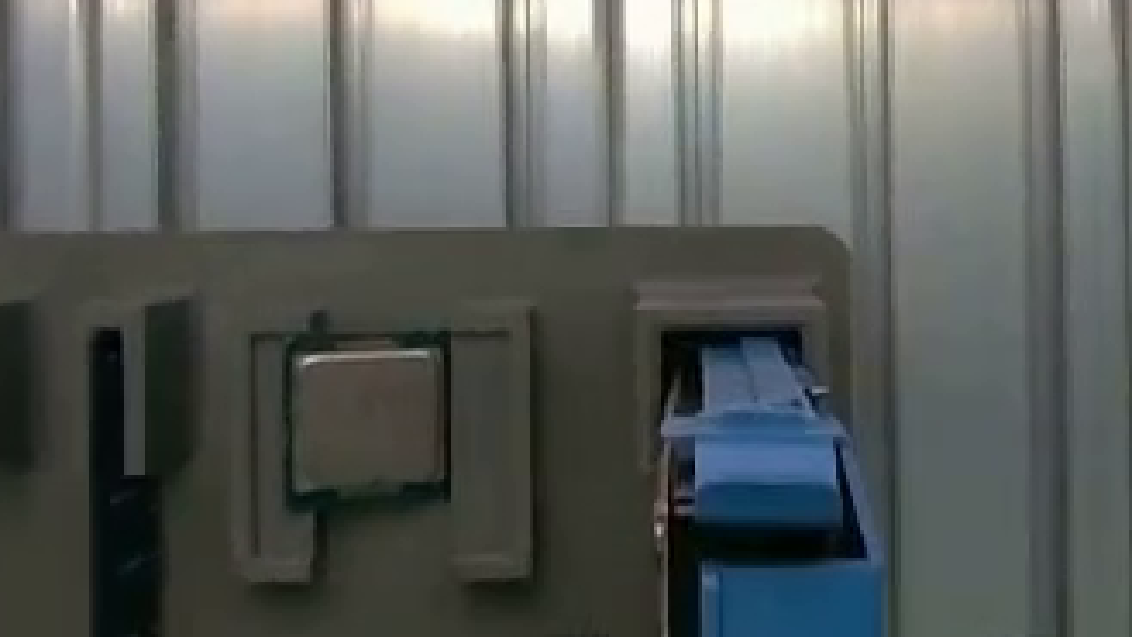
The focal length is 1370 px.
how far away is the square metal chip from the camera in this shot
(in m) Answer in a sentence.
It's 0.295 metres away.
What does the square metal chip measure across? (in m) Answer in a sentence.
I'd say 0.032 metres.
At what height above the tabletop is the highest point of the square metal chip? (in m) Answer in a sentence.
Its top is 0.021 metres up.
